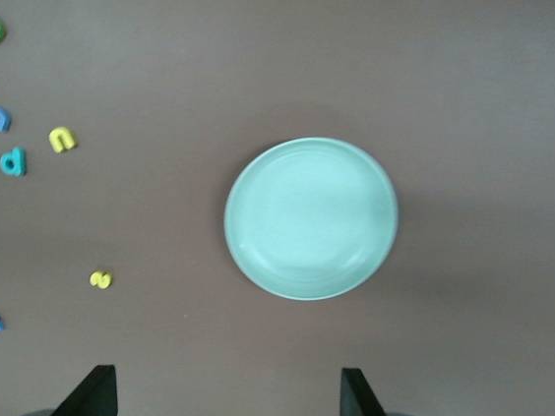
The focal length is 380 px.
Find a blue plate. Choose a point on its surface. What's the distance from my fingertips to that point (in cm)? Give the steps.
Where the fingertips would meet: at (232, 376), depth ≈ 16.4 cm
Blue plate: at (310, 213), depth ≈ 46.2 cm
Ahead = object depth - fingertip depth = 46.2 - 16.4 = 29.8 cm
Right of the fingertips ≈ 7.5 cm
Down from the fingertips ≈ -8.8 cm
Distance = √(ahead² + right² + down²) = √(29.8² + 7.5² + (-8.8)²) = 32.0 cm
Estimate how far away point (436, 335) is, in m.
0.518
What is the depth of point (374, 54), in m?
0.409
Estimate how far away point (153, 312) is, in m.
0.519
